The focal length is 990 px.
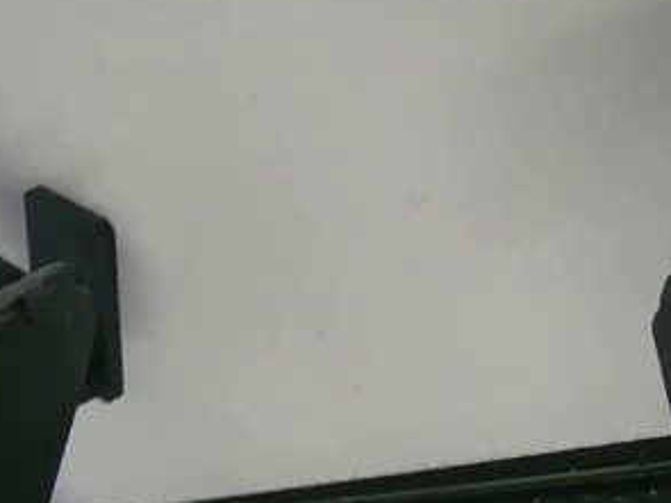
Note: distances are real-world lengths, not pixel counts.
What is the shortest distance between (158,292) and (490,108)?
0.24 m

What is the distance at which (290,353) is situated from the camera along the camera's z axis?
1.508ft

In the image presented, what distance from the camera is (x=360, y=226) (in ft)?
1.31

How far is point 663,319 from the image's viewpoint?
148 mm

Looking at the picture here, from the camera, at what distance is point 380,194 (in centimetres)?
38.4

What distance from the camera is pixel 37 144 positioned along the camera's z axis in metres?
0.54

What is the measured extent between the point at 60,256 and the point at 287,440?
0.17 m

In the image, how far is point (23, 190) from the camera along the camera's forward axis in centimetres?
56.8

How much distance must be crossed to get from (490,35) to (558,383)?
0.427ft

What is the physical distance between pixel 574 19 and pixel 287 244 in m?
0.18

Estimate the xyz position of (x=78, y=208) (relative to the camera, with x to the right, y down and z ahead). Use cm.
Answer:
(-13.7, -2.4, 53.2)

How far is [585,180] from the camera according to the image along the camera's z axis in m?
0.32

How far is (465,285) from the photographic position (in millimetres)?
373

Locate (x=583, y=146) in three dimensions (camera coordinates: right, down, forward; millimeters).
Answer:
(81, -34, 317)

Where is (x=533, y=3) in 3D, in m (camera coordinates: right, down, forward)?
(0.064, -0.080, 0.309)

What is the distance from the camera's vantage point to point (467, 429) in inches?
15.81

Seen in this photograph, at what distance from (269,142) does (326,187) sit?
0.112ft

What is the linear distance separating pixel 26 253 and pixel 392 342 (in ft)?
0.91
